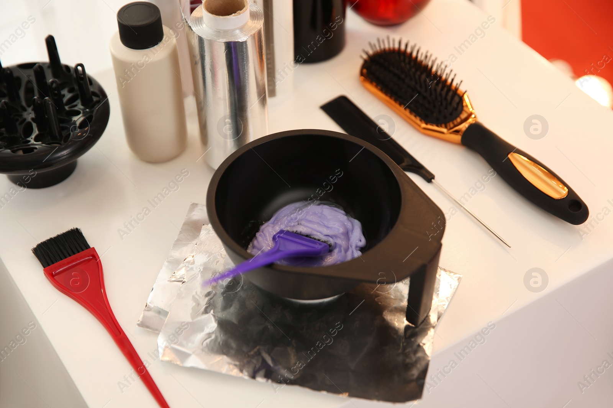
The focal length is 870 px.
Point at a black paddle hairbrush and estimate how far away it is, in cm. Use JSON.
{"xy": [459, 123], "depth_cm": 74.1}
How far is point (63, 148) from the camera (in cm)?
65.2
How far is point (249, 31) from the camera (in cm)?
64.2
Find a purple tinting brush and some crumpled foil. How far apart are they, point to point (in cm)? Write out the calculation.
Purple tinting brush: pixel (278, 252), depth: about 59.1 cm
Crumpled foil: pixel (300, 332), depth: about 61.3 cm
Offset across the image: about 5.9 cm
Depth offset = 61.3 - 59.1 = 2.2 cm
Total distance = sqrt(offset across the image^2 + depth offset^2) = sqrt(5.9^2 + 2.2^2) = 6.3 cm
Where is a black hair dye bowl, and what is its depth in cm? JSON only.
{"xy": [339, 186], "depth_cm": 66.7}
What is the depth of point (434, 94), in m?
0.750
